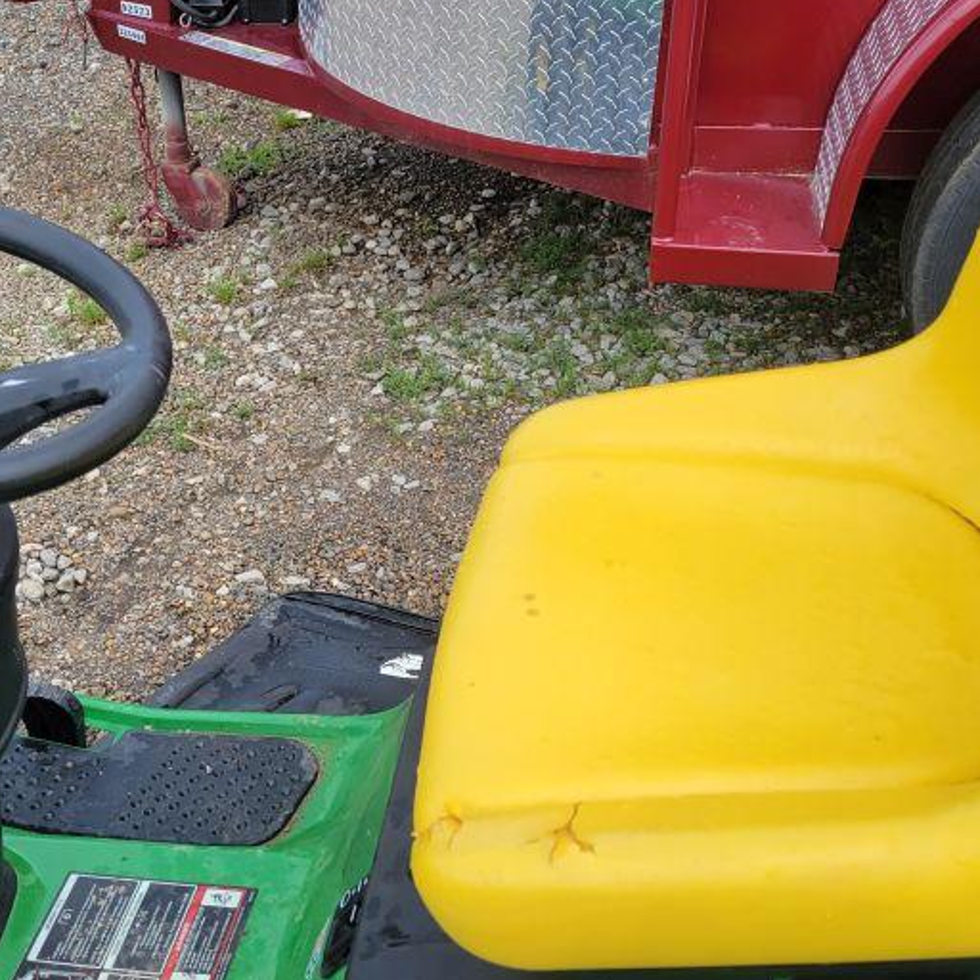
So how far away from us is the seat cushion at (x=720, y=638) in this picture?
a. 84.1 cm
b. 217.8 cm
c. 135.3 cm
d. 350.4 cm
c
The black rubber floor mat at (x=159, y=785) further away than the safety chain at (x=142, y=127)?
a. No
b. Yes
a
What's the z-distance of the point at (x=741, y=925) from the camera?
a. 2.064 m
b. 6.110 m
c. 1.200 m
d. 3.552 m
c
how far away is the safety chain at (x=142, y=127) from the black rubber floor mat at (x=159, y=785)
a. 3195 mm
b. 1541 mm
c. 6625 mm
b
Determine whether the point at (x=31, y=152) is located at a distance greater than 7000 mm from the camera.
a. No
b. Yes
a
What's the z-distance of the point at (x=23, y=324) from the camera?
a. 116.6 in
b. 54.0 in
a
